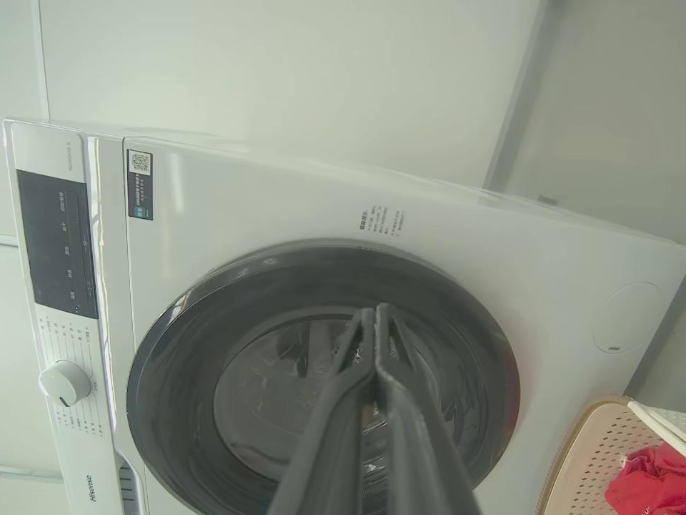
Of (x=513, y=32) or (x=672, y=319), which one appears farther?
(x=513, y=32)

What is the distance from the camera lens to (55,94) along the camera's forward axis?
789 mm

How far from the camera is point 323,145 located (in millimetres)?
841

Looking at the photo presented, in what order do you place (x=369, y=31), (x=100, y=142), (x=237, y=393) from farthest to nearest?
1. (x=369, y=31)
2. (x=237, y=393)
3. (x=100, y=142)

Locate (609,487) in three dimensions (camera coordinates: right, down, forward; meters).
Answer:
(0.355, 0.307, 0.406)

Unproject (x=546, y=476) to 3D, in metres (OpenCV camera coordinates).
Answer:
(0.313, 0.339, 0.486)

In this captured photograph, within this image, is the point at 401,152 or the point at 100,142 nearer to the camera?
the point at 100,142

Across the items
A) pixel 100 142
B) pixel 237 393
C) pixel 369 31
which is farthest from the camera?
pixel 369 31

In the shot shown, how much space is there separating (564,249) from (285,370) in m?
0.388

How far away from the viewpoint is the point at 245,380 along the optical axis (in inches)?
18.42

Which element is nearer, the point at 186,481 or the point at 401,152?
the point at 186,481

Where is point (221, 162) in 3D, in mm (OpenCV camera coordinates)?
(-111, -87, 339)

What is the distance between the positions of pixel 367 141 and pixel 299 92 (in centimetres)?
18.0

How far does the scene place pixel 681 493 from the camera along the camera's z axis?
32.4cm

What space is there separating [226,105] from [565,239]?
729 mm

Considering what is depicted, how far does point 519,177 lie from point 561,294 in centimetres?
55.8

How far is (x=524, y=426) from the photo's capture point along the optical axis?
45.4 cm

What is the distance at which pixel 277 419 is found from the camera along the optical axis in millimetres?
501

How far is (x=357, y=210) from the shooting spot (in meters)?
0.359

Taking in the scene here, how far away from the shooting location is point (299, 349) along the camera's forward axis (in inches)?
19.06

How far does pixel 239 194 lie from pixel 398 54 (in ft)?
2.043

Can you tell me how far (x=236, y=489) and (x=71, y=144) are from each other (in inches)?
17.31

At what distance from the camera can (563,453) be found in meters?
0.430
